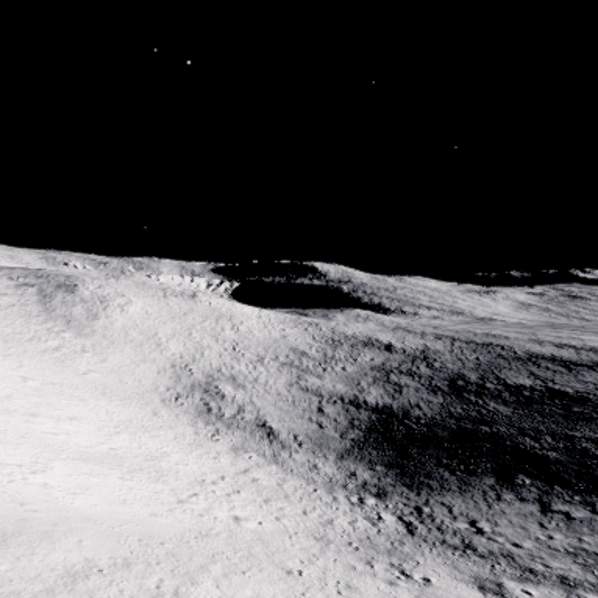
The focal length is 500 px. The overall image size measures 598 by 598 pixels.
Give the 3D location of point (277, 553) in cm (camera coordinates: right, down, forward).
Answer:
(-98, 1253, 2346)

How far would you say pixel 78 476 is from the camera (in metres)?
25.9

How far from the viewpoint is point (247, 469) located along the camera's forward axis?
1586 inches

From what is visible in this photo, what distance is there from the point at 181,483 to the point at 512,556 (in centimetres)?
2037

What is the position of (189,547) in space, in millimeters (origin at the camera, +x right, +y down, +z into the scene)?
(-4585, 10853, 21386)

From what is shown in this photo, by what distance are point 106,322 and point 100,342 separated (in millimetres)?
6230

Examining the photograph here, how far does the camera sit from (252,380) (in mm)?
62907

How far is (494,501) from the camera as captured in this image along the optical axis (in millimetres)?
33504

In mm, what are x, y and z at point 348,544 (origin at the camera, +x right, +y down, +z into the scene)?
(2902, 14109, 26896)

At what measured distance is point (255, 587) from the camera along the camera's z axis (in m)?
18.3

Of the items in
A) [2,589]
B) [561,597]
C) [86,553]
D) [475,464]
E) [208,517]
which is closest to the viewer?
[2,589]

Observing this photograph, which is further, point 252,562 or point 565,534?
point 565,534

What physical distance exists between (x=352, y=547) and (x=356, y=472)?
55.3 feet

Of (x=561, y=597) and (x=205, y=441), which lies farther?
(x=205, y=441)

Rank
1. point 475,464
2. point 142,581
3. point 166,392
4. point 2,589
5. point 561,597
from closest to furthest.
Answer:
point 2,589
point 142,581
point 561,597
point 475,464
point 166,392

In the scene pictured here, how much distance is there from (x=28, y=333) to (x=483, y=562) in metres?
50.6

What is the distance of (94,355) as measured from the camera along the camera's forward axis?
2276 inches

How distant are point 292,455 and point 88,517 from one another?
89.1ft

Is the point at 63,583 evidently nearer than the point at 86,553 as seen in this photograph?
Yes

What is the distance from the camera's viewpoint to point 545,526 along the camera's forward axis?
28.3m

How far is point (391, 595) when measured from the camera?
19178 millimetres

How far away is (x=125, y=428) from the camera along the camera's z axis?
42.0m

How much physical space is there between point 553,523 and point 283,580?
19316 millimetres
